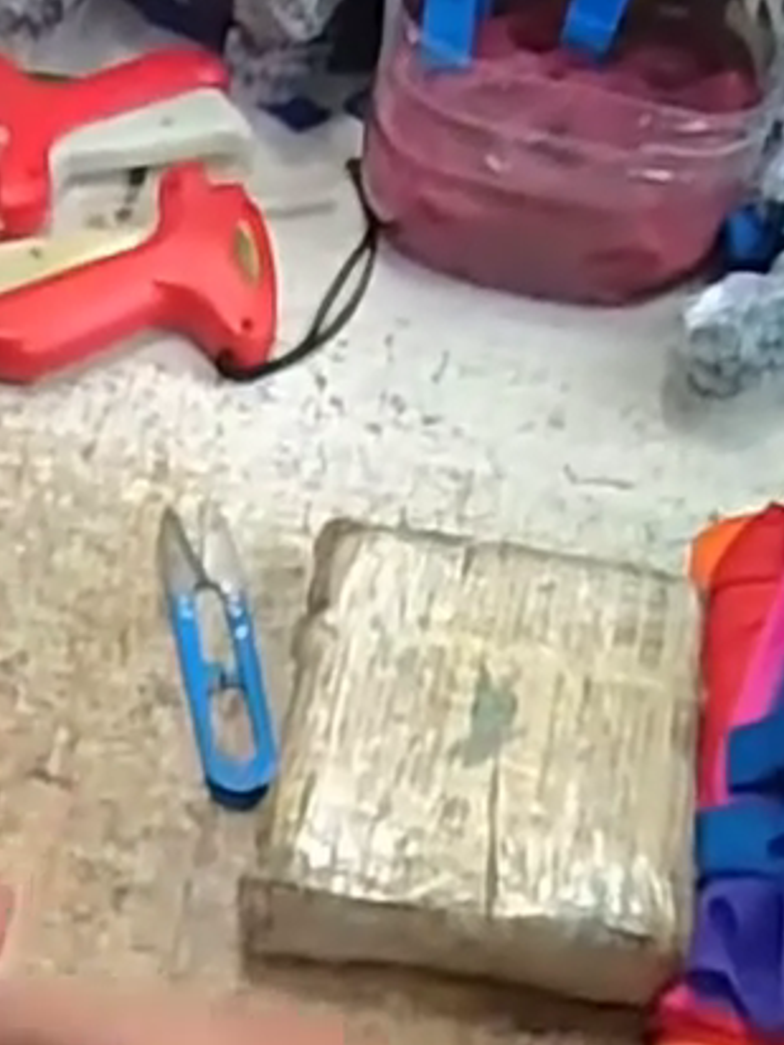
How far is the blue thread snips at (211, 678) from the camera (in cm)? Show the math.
Endpoints: (180, 510), (247, 810)
Physical size ~ 10.0 cm
Apparent size = sqrt((247 - 180)**2 + (810 - 510)**2) = 307 px
Focal length ~ 1650 px
Depth = focal length * physical size / apparent size = 1650 * 10.0 / 307 = 53.7 cm
